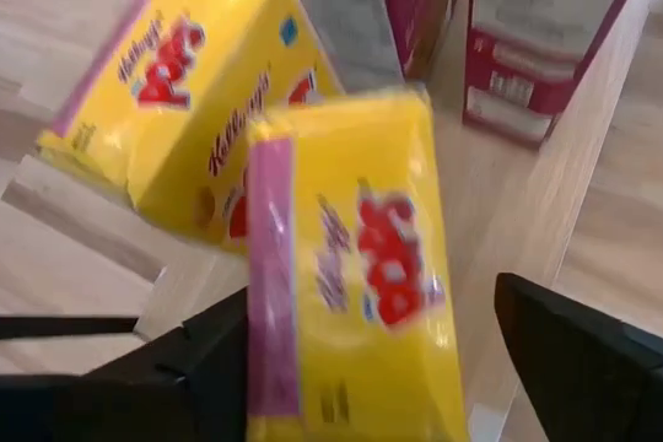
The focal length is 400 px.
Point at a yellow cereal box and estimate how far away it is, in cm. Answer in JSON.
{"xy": [354, 265], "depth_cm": 7.4}
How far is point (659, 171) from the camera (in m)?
0.22
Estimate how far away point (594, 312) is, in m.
0.08
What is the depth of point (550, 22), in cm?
12.4
